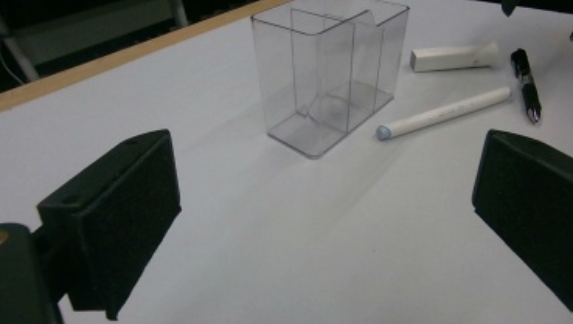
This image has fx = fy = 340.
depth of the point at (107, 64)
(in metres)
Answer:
approximately 0.478 metres
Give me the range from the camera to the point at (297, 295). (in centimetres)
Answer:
approximately 18.8 centimetres
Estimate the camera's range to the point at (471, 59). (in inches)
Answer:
approximately 14.0 inches
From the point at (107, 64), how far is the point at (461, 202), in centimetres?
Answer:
approximately 47.6 centimetres
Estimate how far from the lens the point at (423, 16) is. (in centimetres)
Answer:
approximately 49.5 centimetres
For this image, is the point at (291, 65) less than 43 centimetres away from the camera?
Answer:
yes
